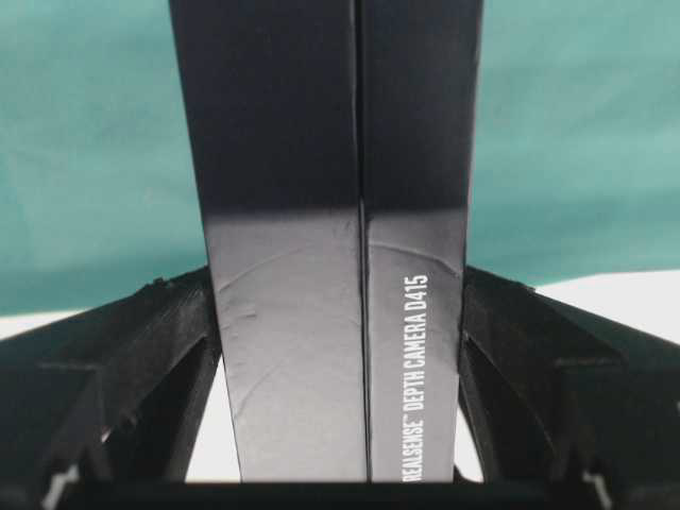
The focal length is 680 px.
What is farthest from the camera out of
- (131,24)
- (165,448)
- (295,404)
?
(131,24)

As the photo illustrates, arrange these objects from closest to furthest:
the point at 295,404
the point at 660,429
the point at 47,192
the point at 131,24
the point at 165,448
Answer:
1. the point at 660,429
2. the point at 165,448
3. the point at 295,404
4. the point at 131,24
5. the point at 47,192

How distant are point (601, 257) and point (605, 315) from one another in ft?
0.191

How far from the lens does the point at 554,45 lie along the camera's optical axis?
42.2 centimetres

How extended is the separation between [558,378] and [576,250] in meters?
0.445

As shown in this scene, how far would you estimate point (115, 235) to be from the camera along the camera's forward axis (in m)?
0.462

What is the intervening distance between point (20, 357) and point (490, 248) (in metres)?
0.436

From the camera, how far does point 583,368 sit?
9.2cm

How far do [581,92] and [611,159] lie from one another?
0.193 ft

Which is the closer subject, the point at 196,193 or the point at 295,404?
the point at 295,404

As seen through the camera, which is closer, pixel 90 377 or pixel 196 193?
pixel 90 377

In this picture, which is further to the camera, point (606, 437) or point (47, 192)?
point (47, 192)

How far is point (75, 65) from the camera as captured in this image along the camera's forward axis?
0.397 metres

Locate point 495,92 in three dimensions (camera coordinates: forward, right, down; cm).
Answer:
(43.7, 10.7, -10.1)

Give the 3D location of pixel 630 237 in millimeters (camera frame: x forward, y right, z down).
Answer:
(508, 226, -9)

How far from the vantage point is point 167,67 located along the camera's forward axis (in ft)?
1.325

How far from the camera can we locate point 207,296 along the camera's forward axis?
0.466 feet

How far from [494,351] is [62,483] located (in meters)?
0.079

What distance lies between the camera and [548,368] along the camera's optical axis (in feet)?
0.319

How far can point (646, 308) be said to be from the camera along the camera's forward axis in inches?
21.56

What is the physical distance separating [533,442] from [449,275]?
0.035 metres

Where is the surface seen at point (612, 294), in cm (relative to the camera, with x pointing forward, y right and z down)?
(53.7, 22.4, 3.6)

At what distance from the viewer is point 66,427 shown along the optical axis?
9.1 centimetres
